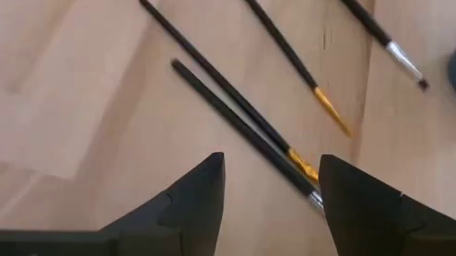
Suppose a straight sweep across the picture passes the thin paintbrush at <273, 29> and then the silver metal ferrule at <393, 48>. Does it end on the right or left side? right
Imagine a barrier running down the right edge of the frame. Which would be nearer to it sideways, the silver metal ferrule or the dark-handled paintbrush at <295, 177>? the silver metal ferrule
